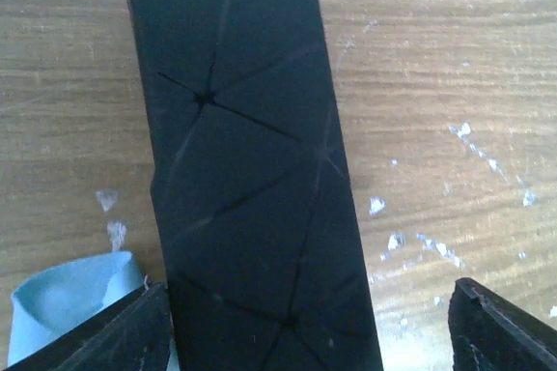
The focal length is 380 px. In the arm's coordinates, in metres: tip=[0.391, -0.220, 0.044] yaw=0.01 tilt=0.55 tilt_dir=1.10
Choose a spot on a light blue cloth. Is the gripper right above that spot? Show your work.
Light blue cloth: at (56, 299)
Where the gripper would land: (310, 305)
Gap right in the image: about -0.066 m
Gap up in the image: about 0.000 m
Image right, in the arm's axes = (cos(yaw), sin(yaw)) = (cos(0.01), sin(0.01)) = (1.000, 0.010)
Image up, in the arm's axes = (-sin(yaw), cos(yaw)) = (-0.010, 1.000)
Move = gap right * image right + gap up * image up = -0.066 * (1.000, 0.010) + 0.000 * (-0.010, 1.000) = (-0.066, -0.001) m
Goal = tip + move = (0.391, -0.220) + (-0.066, -0.001) = (0.325, -0.221) m
Distance to move = sqrt((-0.066)^2 + (-0.001)^2) = 0.066 m
Lined up (within 0.02 m)? 0.066 >= 0.02, so no
